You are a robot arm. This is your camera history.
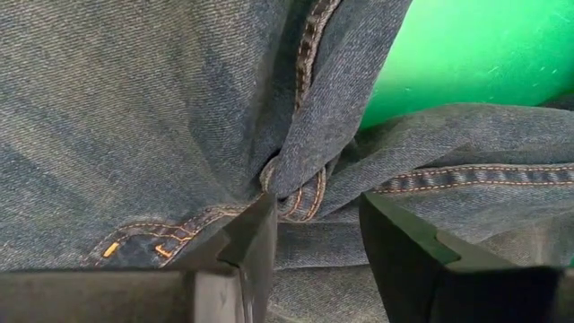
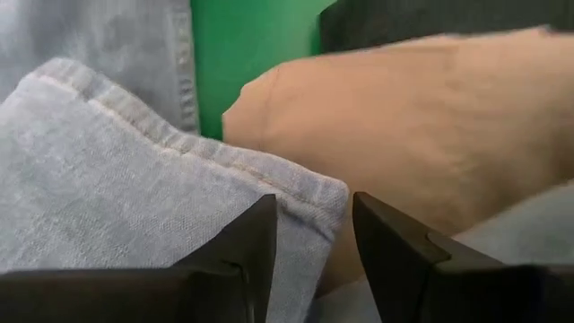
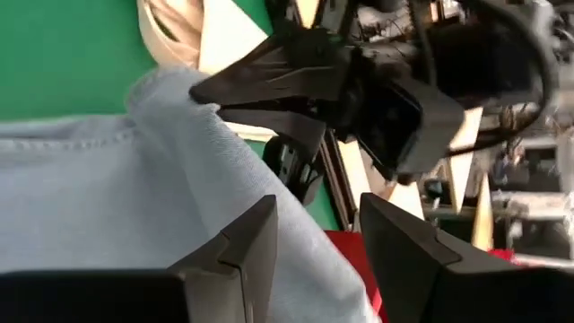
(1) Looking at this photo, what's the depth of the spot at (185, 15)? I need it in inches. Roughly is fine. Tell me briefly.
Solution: 14 inches from the camera.
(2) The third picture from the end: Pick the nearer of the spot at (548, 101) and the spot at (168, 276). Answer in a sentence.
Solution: The spot at (168, 276) is closest.
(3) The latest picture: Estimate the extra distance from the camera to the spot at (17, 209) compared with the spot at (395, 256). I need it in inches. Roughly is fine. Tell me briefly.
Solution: Roughly 6 inches farther from the camera.
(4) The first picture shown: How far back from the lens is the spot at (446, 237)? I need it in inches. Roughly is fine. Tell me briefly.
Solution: Looks like 3 inches.
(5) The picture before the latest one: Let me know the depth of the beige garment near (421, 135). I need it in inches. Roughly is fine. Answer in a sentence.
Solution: I'd say 5 inches.
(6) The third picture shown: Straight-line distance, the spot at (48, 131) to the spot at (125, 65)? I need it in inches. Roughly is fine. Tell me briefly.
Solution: ~4 inches
